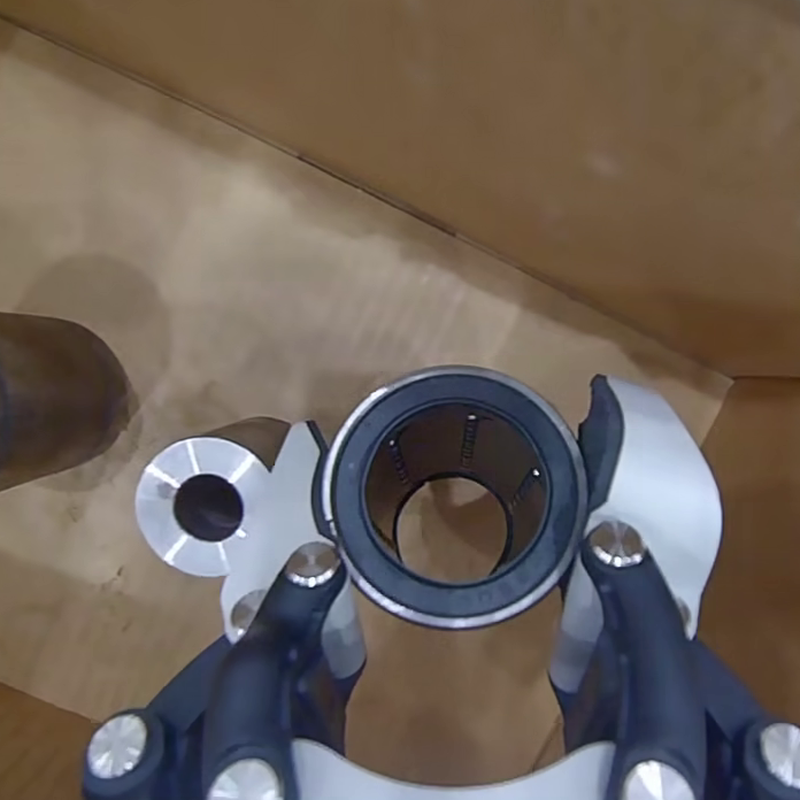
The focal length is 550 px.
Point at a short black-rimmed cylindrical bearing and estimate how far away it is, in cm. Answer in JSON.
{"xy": [448, 590], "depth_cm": 9.8}
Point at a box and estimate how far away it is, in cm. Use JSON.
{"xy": [448, 72], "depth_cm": 8.7}
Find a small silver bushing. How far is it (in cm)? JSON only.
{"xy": [205, 507], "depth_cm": 14.6}
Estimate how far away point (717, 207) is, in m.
0.089
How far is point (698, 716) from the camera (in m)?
0.063
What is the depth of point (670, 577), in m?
0.082
